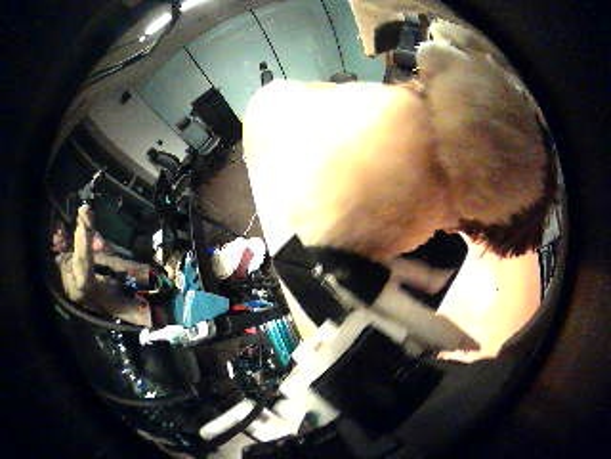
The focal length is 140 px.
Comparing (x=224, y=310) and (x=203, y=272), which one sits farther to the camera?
(x=203, y=272)

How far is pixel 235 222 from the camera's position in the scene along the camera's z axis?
1.85m

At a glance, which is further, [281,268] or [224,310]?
[224,310]

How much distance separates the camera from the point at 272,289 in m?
1.04

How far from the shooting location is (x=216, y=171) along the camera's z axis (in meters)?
2.68

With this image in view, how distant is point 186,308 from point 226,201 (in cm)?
194.3

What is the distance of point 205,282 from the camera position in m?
0.55

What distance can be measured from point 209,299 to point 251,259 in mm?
683

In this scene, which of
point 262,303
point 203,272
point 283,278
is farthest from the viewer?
point 262,303

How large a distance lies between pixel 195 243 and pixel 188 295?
26.3 cm

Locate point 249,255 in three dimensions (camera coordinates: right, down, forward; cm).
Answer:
(-45.5, 25.6, 114.9)

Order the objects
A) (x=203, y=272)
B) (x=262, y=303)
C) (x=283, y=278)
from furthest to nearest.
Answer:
(x=262, y=303) → (x=203, y=272) → (x=283, y=278)

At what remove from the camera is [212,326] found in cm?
44.2

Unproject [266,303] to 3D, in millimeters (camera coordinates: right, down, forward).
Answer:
(-269, 576, 954)

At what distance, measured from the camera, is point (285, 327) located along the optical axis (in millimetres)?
491

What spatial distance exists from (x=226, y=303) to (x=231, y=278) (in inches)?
26.50

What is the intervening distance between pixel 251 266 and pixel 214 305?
66.7 centimetres

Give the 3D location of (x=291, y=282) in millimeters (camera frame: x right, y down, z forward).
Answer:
(-24, 116, 277)

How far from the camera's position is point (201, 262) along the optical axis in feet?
1.98

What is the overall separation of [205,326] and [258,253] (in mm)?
753

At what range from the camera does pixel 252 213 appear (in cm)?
182.3

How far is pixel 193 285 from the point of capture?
55.6cm

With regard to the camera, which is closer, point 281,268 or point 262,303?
point 281,268
